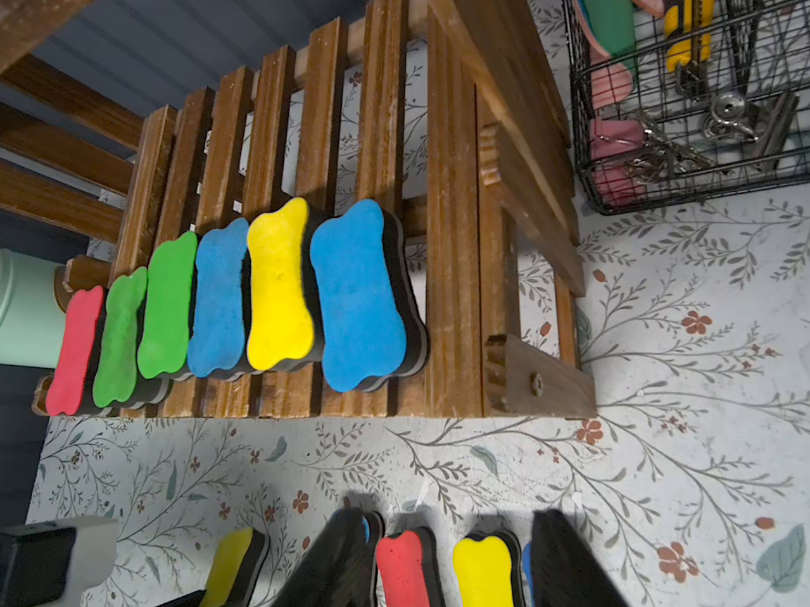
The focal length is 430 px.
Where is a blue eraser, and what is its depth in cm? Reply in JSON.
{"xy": [219, 318], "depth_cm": 20.6}
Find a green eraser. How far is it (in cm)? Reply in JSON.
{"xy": [172, 265], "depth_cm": 23.3}
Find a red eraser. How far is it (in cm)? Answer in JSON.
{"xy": [67, 392], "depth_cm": 24.7}
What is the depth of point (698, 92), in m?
0.29
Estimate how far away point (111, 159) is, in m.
0.31
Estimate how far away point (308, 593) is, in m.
0.07
